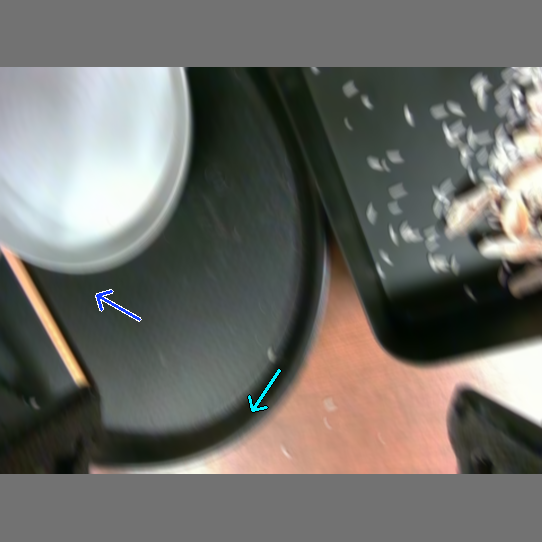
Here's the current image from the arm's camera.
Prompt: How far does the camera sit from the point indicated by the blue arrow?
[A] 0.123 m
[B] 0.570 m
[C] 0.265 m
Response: C

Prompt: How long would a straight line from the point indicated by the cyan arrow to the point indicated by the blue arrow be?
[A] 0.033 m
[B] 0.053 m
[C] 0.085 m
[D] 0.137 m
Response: D

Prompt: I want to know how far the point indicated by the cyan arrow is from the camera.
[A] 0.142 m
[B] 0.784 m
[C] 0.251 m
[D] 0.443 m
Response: C

